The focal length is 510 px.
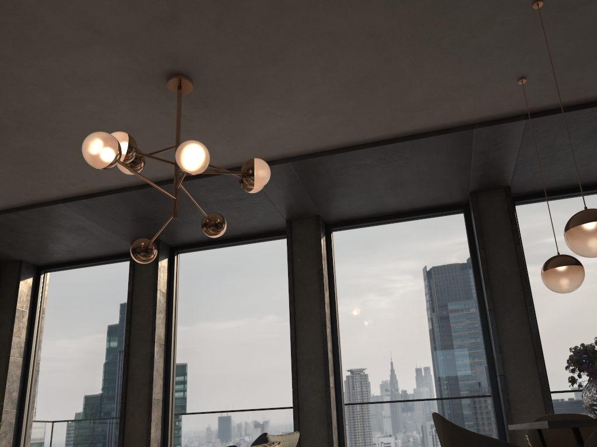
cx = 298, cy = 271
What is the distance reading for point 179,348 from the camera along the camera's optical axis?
582cm

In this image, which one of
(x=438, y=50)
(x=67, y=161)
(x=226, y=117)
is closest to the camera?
(x=438, y=50)

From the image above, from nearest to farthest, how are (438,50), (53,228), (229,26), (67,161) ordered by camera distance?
(229,26), (438,50), (67,161), (53,228)

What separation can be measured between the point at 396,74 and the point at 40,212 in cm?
374

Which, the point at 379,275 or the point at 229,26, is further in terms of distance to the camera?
the point at 379,275

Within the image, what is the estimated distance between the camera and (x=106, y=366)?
19.7 feet

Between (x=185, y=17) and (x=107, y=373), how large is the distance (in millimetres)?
4331

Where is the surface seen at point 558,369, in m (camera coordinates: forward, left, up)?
(4.72, -2.38, -0.91)

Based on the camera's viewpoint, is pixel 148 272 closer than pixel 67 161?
No

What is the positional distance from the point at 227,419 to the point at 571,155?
4.17 metres

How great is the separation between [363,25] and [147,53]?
1333 mm

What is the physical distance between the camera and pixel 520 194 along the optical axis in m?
5.23

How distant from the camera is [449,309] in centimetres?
514

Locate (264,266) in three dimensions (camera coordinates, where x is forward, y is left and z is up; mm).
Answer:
(5835, 387, 49)

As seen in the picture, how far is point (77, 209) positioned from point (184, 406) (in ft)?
7.70

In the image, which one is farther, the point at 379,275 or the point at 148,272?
the point at 148,272

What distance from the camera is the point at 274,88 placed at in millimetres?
3560

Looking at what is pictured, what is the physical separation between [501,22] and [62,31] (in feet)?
8.48

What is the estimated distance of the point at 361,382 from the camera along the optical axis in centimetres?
516

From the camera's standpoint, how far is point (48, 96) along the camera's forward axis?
3549 mm

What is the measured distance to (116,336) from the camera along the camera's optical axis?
6.10 metres

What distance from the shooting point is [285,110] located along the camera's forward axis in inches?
150

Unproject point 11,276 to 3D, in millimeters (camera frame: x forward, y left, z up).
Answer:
(6447, 3588, -70)
